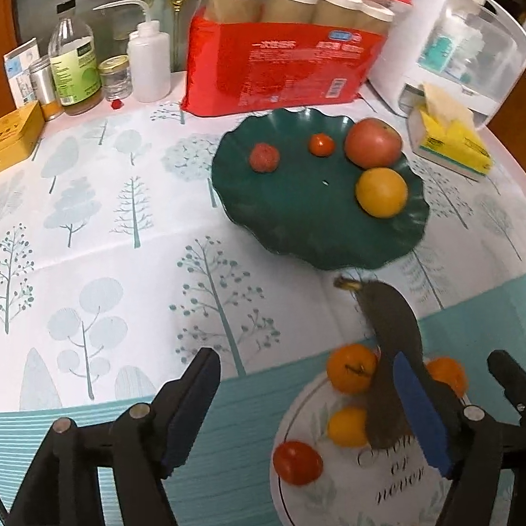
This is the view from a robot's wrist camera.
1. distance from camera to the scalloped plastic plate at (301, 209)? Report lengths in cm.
29.0
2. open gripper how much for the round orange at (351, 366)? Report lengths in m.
0.036
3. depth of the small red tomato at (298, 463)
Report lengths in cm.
16.9
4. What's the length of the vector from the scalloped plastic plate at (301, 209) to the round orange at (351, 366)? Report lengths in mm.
164
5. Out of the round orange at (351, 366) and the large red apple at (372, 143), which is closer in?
round orange
